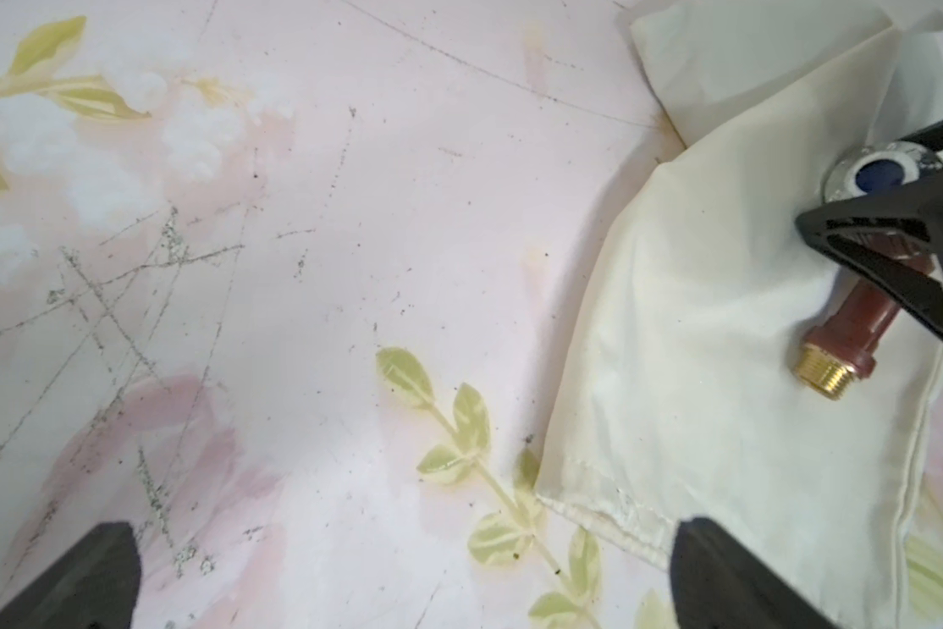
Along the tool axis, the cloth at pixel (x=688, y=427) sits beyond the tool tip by 122 mm.
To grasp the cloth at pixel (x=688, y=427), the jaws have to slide right.
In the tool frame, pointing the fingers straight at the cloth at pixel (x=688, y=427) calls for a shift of 124 mm right and 96 mm down.
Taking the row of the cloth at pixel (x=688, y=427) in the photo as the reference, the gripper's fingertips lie below it.
